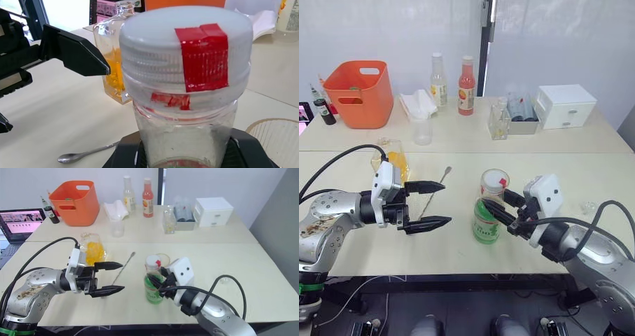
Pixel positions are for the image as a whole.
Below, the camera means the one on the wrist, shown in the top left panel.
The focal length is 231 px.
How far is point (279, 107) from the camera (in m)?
0.35
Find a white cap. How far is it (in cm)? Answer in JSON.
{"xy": [182, 44], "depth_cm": 5.3}
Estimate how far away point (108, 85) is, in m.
0.36
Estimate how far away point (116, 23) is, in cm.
32.5
